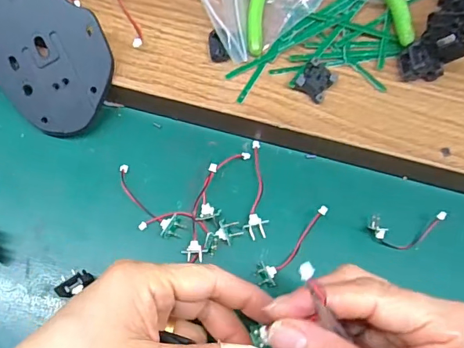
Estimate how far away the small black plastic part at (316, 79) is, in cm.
28.0
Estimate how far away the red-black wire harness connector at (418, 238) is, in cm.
28.4
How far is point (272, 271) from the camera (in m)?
0.27
